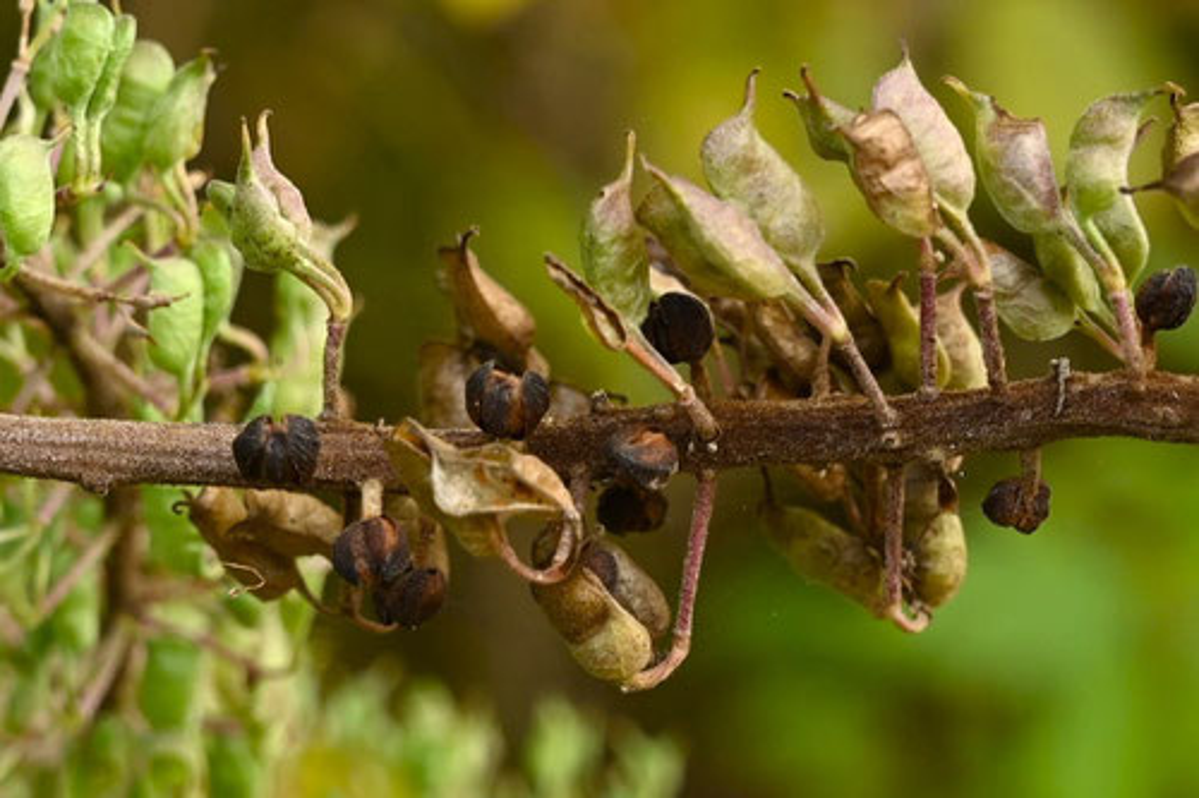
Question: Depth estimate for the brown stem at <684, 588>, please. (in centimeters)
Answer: 14.2

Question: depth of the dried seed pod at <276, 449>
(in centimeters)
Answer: 14.1

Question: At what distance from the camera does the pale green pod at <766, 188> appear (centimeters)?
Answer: 14.4

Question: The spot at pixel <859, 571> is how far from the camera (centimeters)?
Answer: 15.4

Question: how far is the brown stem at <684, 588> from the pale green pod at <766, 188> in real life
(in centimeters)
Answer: 2.0

